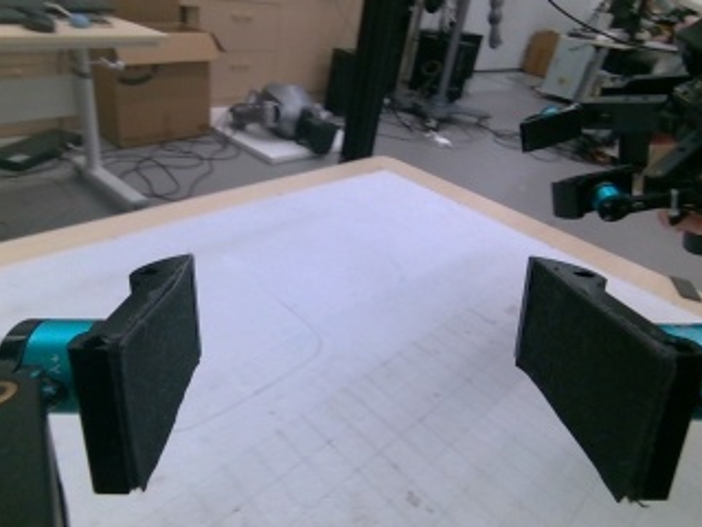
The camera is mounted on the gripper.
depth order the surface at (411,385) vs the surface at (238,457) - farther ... The surface at (411,385).
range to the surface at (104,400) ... 6 centimeters.
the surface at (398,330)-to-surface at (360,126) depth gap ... 111 centimeters.
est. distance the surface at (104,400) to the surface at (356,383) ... 28 centimeters.
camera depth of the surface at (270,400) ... 30 centimeters.
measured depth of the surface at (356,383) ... 33 centimeters.
